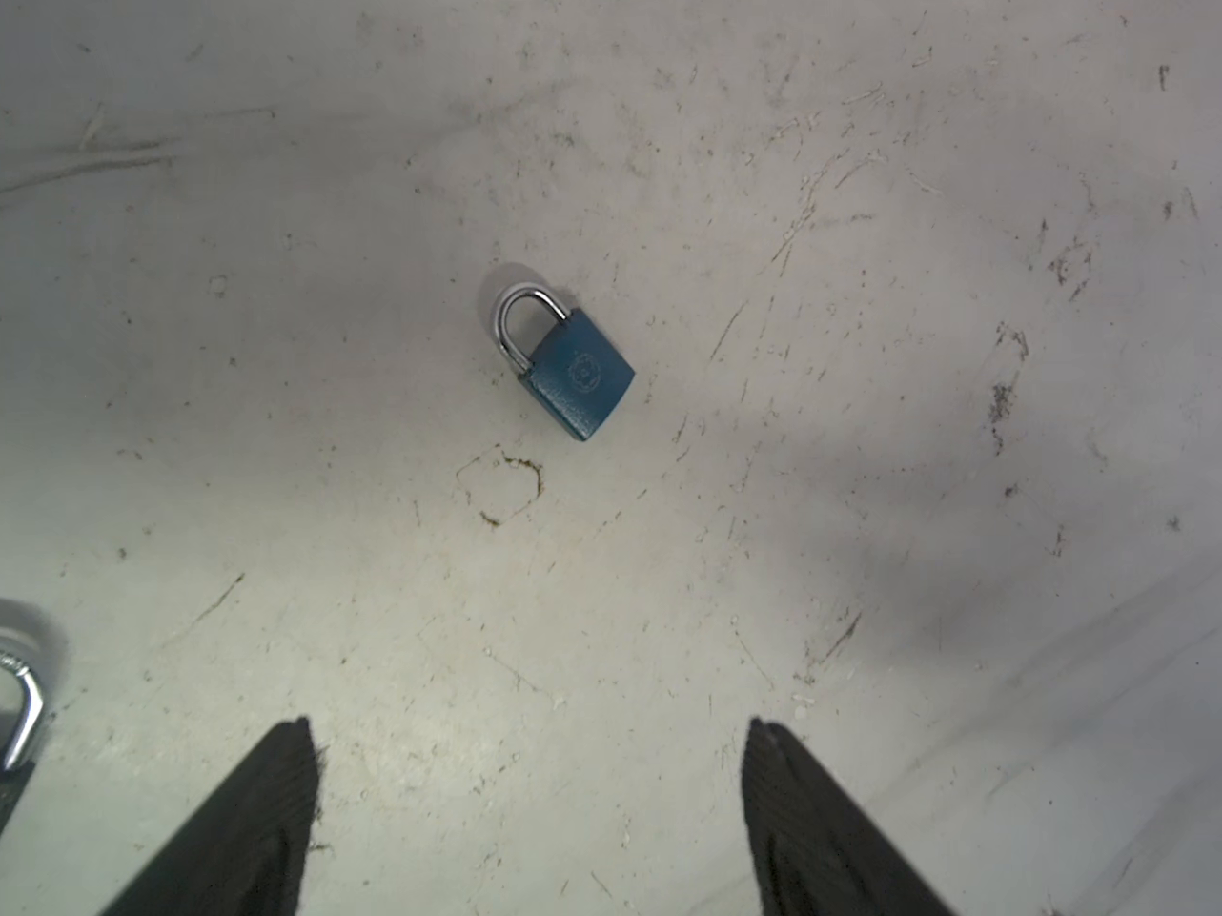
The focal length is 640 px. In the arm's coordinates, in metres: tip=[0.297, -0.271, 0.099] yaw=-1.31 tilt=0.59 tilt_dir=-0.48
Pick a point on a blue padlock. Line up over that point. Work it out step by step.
Blue padlock: pixel (574, 374)
Spot straight below the gripper: (403, 596)
Error right in the picture ≈ 0.043 m
Error up in the picture ≈ 0.054 m
Picture right, in the arm's axes = (cos(yaw), sin(yaw)) = (cos(-1.31), sin(-1.31)) = (0.258, -0.966)
Picture up, in the arm's axes = (-sin(yaw), cos(yaw)) = (0.966, 0.258)
Move = error right · picture right + error up · picture up = 0.043 · (0.258, -0.966) + 0.054 · (0.966, 0.258) = (0.063, -0.028) m
Target = tip + move = (0.297, -0.271) + (0.063, -0.028) = (0.360, -0.299) m
Length of the move = √(0.063² + (-0.028)²) = 0.069 m
Lined up to begin with (within 0.02 m)? 0.069 ≥ 0.02, so no
